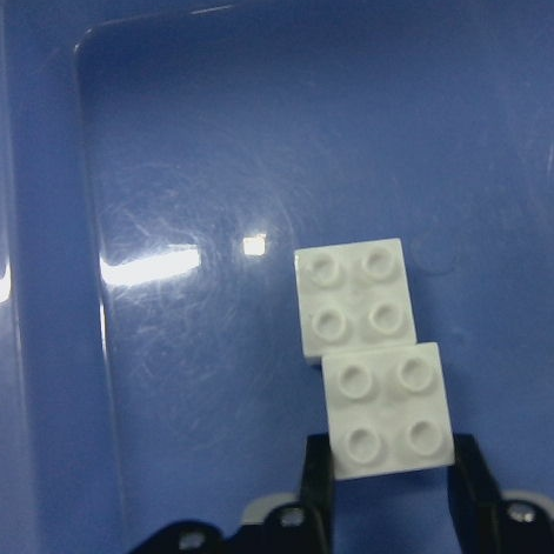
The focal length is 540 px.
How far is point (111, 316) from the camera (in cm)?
17.2
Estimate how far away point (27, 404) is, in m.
0.142
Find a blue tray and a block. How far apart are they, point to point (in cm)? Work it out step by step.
Blue tray: pixel (208, 133), depth ≈ 19.1 cm
Block: pixel (388, 418), depth ≈ 14.2 cm
Gap in the image plane ≈ 10.6 cm
Depth gap = 19.1 - 14.2 = 4.9 cm
Straight-line distance = sqrt(gap in the image plane^2 + depth gap^2) = sqrt(10.6^2 + 4.9^2) = 11.7 cm
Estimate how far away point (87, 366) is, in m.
0.163
